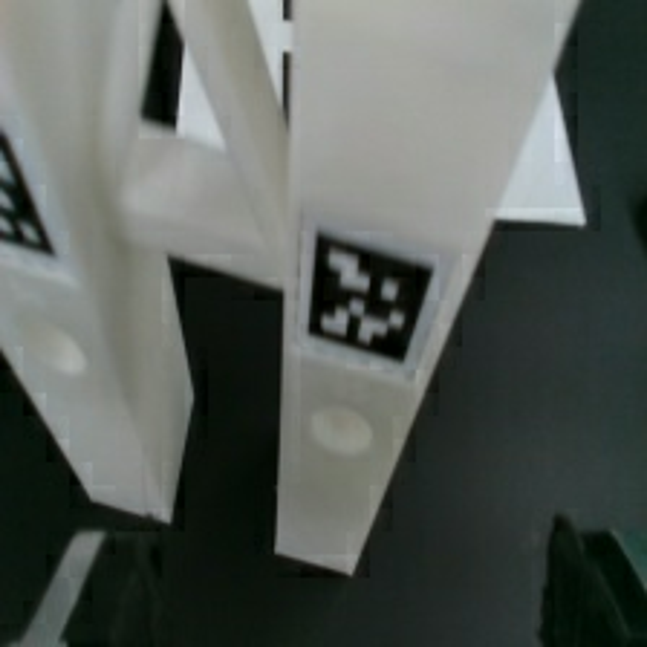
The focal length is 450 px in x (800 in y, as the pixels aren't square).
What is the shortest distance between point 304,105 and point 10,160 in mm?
52

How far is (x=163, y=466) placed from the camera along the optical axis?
15.9cm

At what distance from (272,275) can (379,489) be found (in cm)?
5.2

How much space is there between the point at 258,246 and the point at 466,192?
0.044m

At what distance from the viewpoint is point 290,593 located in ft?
0.563

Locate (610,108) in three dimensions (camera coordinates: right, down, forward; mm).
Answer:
(167, -70, 271)

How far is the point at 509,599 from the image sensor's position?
0.593ft

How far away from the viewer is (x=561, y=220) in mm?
240

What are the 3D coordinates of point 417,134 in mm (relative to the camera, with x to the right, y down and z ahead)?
(12, -14, 61)

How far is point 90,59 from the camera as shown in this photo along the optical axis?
0.086 metres

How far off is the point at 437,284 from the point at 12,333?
10.0 centimetres

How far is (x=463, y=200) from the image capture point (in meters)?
0.066

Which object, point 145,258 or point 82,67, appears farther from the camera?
point 145,258

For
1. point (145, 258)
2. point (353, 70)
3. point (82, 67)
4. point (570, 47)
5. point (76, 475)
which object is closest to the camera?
point (353, 70)

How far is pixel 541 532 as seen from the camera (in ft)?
0.622

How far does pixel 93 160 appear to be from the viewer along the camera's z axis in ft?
0.296

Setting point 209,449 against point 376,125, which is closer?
point 376,125

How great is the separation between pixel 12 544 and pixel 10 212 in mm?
114

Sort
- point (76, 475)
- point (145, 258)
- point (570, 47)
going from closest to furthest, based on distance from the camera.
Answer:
point (145, 258), point (76, 475), point (570, 47)

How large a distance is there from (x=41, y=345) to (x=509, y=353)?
0.185 metres

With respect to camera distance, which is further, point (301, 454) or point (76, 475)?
point (76, 475)

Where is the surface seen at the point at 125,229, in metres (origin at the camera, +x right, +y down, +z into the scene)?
(-0.043, -0.011, 0.096)

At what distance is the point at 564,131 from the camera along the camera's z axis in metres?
0.260
